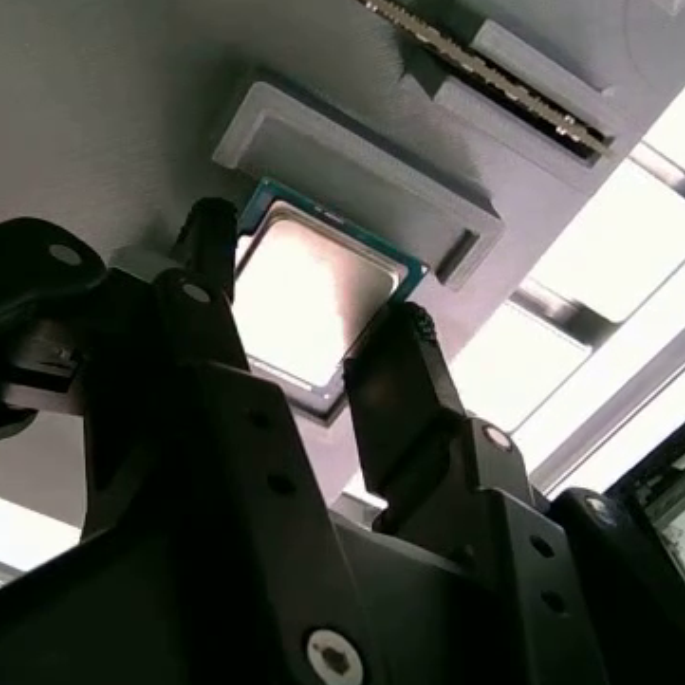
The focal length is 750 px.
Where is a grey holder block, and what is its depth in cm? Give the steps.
Pixel: (283, 137)
Edge pixels: (235, 114), (490, 249)
Apparent span = √((490 − 235)² + (249 − 114)²) = 289 px
Real span ≈ 5.7 cm
Distance = focal length × real span / apparent span = 750 × 5.7 / 289 = 14.8 cm
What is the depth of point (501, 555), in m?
0.089
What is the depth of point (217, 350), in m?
0.102
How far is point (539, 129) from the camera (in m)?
0.127
